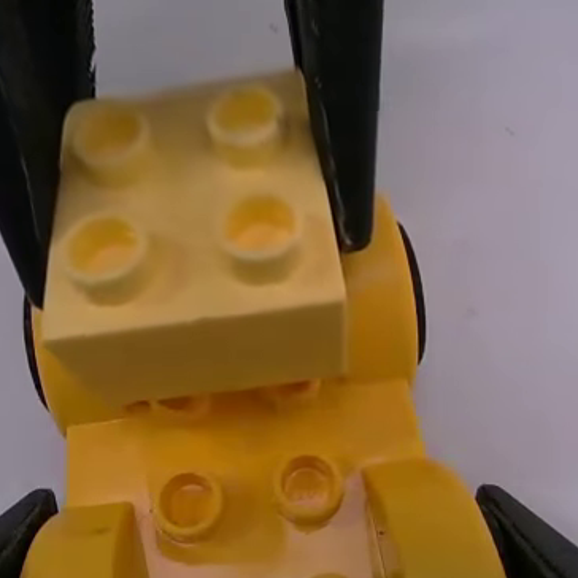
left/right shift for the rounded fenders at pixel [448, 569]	0.8 inches right.
